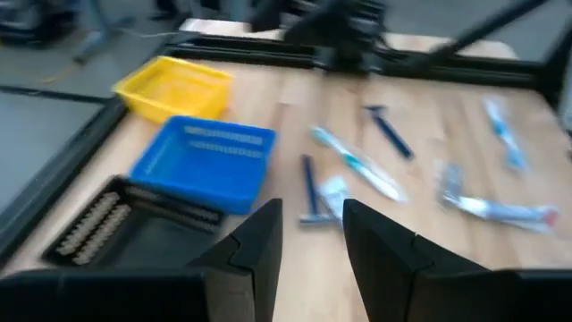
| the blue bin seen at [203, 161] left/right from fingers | left: 13.5cm |
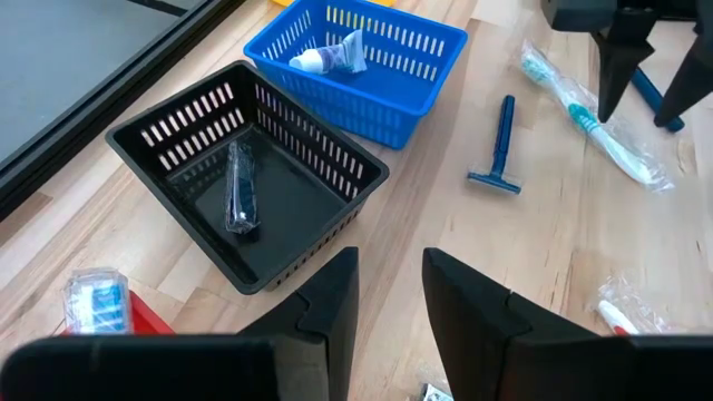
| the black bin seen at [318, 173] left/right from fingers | left: 4.3cm |
